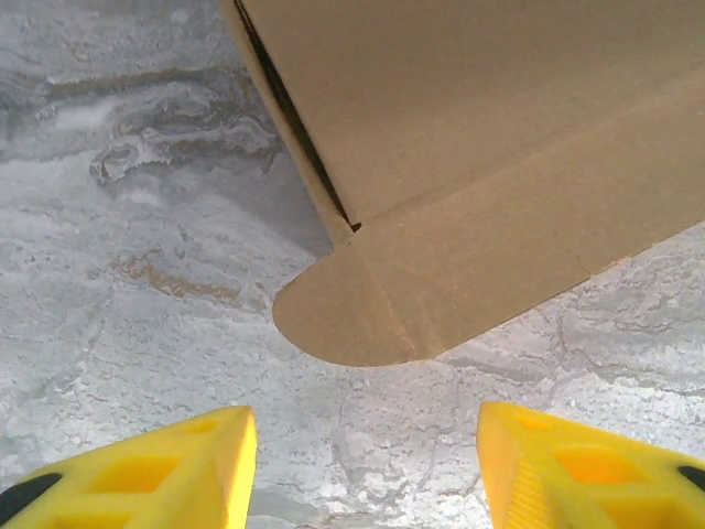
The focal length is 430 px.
Of the point at 4,281 and the point at 128,482, the one sitting further away is the point at 4,281.
Of the point at 158,424 and the point at 138,41, the one sitting further away is the point at 138,41.
Of the point at 36,386 and the point at 495,46, the one sitting further away is the point at 36,386.
The range from the camera to the point at 454,410 is 209 mm.
